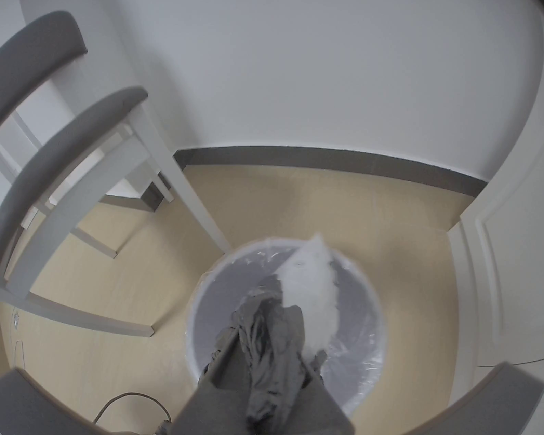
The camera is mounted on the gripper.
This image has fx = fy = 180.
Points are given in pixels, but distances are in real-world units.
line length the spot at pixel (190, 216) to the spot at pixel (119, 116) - 49 cm
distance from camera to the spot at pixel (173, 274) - 47 cm
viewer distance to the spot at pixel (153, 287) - 45 cm
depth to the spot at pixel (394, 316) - 34 cm
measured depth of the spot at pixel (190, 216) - 60 cm
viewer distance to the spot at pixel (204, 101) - 52 cm
